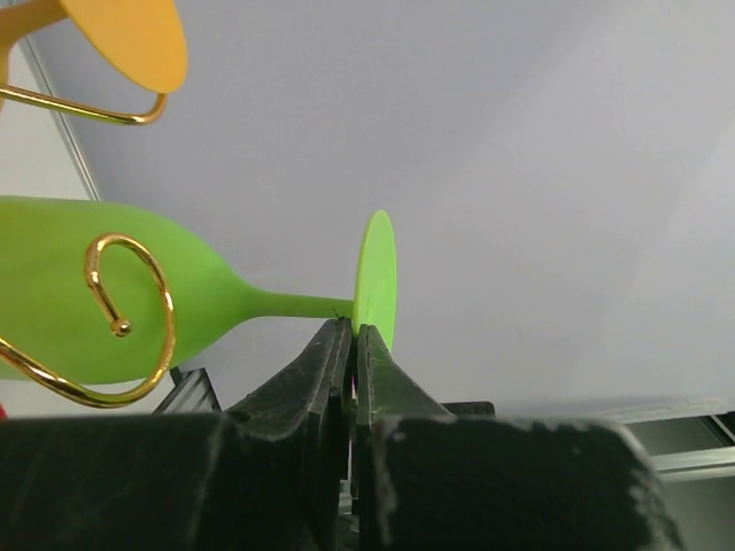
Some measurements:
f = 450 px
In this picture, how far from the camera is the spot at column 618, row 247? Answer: 69.9 cm.
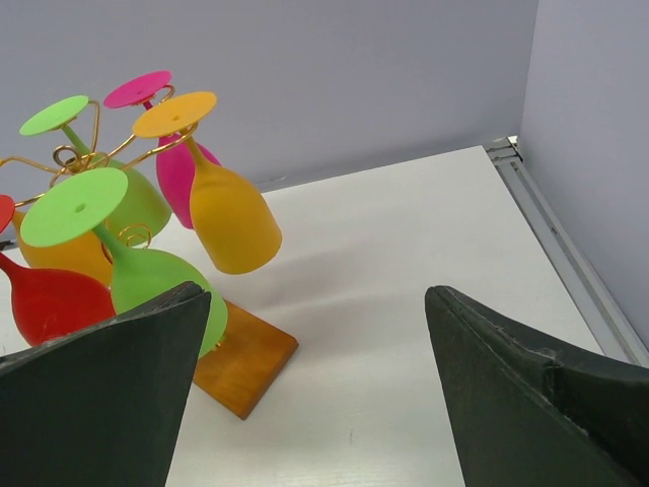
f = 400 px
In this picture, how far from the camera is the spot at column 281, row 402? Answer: 50.0 cm.
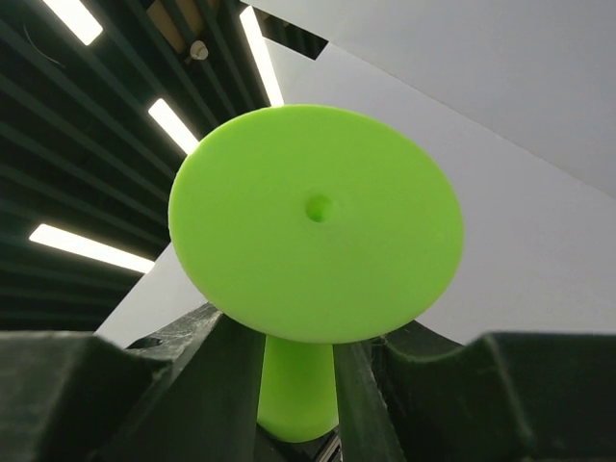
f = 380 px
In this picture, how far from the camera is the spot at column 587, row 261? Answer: 69.7 cm.
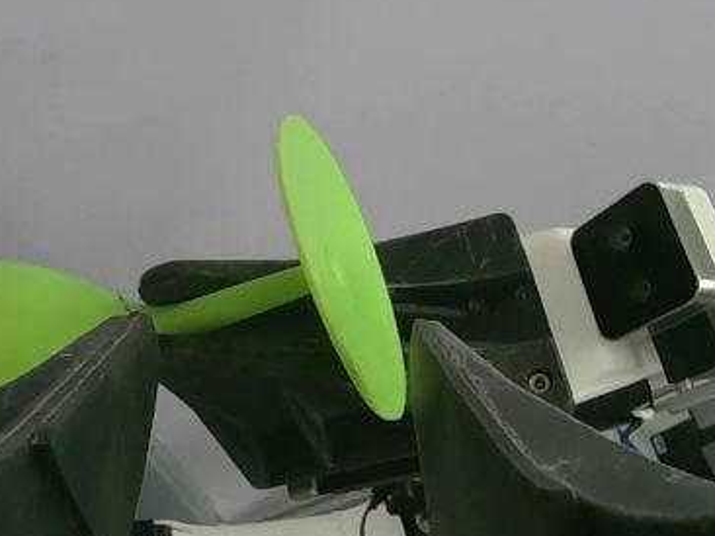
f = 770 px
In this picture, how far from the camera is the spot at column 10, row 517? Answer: 7.8 cm.
